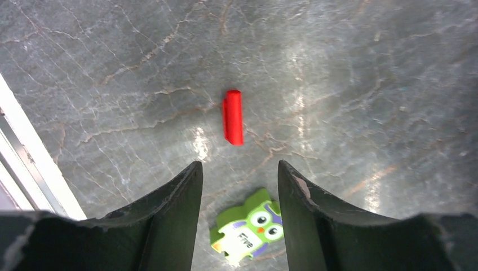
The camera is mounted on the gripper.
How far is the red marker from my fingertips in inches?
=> approx. 2.0 inches
